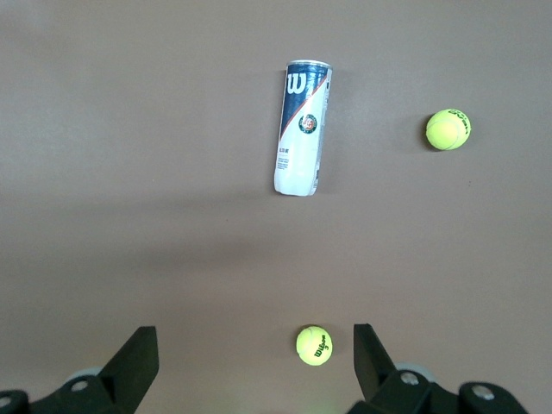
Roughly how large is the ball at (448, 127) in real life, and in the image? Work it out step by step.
Physical size ~ 6.4 cm
Edges: (448, 109), (448, 149)
Apparent size = 149 - 109 = 40 px
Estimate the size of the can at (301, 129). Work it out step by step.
Physical size ~ 21.4 cm
Edges: (294, 195), (310, 61)
Apparent size = sqrt((310 - 294)**2 + (195 - 61)**2) = 135 px
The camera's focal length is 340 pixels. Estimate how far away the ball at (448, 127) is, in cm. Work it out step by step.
Distance = focal length * physical size / apparent size = 340 * 6.4 / 40 = 54.4 cm
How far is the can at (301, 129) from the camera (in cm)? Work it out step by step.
Distance = focal length * physical size / apparent size = 340 * 21.4 / 135 = 53.9 cm
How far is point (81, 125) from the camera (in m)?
0.594
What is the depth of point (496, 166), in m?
0.591
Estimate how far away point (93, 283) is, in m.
0.652
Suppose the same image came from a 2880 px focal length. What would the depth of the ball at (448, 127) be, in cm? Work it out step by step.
Distance = focal length * physical size / apparent size = 2880 * 6.4 / 40 = 460.8 cm
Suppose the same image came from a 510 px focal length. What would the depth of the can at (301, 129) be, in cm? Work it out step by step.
Distance = focal length * physical size / apparent size = 510 * 21.4 / 135 = 80.8 cm
